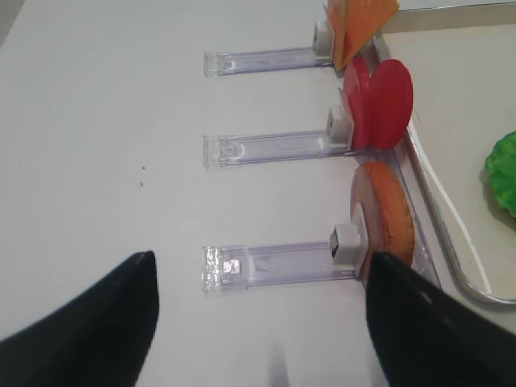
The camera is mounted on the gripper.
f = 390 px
1. Required end-effector translation to the cheese at (359, 19), in m? Reply in plain English.
0.108 m to the right, 0.070 m up and 0.348 m forward, gripper frame.
2. In the direction the gripper is pointing, how far off is the tomato slices at (380, 104), in m? Tell me briefly.
Something like 0.237 m.
3. Which way must you shift to be aligned with the tomato slices at (380, 104): left or right? Tell me briefly.
right
